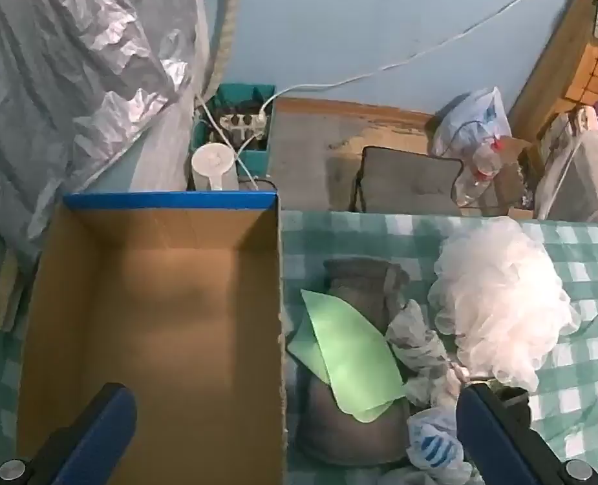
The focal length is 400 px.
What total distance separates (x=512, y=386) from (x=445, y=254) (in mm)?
155

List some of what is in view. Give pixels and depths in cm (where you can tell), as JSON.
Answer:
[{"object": "checked table", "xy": [595, 372], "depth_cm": 39.3}, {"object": "white mesh pouf", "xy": [498, 302]}, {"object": "green cloth", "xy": [349, 352], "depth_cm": 35.3}, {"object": "empty cardboard box", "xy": [167, 352], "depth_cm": 38.5}]

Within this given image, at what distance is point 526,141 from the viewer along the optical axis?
1.229 meters

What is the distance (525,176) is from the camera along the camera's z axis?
4.089 feet

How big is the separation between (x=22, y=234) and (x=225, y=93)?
45.11 inches

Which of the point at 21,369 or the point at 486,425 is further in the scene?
the point at 21,369

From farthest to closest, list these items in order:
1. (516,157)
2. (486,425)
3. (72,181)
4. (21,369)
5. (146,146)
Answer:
(516,157) > (146,146) > (72,181) > (21,369) > (486,425)

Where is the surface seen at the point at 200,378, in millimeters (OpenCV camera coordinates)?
(-100, 136, 374)

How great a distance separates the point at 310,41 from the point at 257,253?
1039 millimetres

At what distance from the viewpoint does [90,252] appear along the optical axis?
1.327 ft

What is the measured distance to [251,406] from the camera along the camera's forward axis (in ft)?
1.193

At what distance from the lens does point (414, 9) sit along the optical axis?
1069 mm

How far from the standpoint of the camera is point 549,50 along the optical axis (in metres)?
1.070

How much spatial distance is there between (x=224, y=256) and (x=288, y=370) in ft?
0.477

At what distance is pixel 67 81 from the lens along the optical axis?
1.391 feet

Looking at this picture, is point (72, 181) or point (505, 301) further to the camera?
point (72, 181)

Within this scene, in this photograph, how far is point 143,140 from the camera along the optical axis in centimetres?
86.0

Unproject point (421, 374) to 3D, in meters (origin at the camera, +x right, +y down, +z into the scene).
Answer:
(0.119, 0.126, 0.355)
